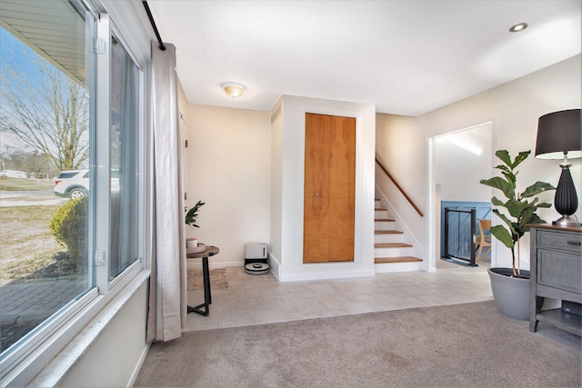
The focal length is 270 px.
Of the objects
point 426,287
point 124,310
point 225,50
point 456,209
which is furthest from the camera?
point 456,209

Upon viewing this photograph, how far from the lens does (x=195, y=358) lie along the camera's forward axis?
1803mm

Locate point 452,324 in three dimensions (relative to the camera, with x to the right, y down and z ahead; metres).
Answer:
(1.40, 1.13, 2.33)

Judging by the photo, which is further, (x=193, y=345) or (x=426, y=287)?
(x=426, y=287)

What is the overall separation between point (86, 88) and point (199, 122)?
295 centimetres

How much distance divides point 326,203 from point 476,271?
106 inches

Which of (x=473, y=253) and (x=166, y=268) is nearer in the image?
(x=166, y=268)

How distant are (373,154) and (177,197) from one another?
2.81 m

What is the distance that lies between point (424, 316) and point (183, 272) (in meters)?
2.16

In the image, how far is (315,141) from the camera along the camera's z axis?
361cm

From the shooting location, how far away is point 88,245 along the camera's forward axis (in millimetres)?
1217

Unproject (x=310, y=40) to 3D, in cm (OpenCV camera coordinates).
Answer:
(17, -130, 228)

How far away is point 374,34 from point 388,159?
10.2 ft

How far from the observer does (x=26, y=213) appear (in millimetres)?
842

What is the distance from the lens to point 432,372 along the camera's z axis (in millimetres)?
1693

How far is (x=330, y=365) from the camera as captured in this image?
1747mm

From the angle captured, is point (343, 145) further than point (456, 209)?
No

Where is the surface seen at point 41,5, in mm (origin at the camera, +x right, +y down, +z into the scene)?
(-879, -663, 949)

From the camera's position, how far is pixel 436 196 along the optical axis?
529 centimetres

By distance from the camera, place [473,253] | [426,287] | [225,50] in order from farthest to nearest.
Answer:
1. [473,253]
2. [426,287]
3. [225,50]

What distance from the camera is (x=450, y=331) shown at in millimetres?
2217

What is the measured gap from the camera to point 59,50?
3.40 ft

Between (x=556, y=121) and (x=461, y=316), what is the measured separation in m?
1.84
